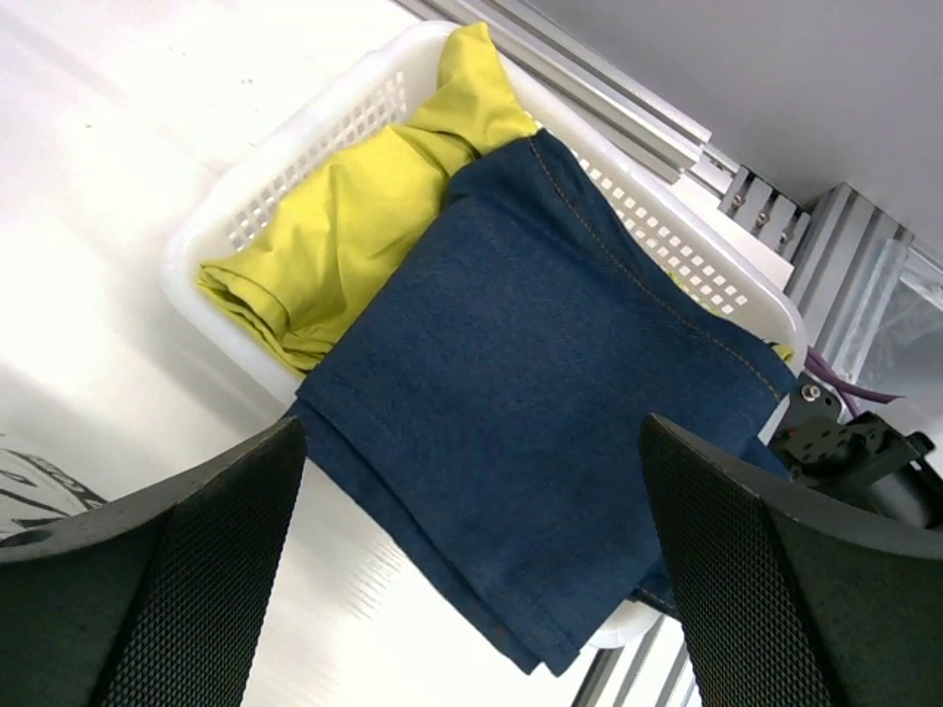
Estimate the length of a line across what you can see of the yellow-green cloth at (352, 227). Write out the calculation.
Physical size ≈ 22.8 cm
Edges: (246, 326), (509, 83)
Size in pixels = sqrt((509 - 246)^2 + (326 - 83)^2) = 358 px
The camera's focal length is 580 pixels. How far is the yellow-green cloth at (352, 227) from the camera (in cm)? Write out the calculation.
Distance = focal length * physical size / size in pixels = 580 * 22.8 / 358 = 36.9 cm
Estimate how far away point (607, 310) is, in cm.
33.8
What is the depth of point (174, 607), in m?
0.085
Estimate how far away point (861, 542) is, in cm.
6.6
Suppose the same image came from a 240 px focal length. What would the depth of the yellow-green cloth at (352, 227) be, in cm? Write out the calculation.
Distance = focal length * physical size / size in pixels = 240 * 22.8 / 358 = 15.3 cm
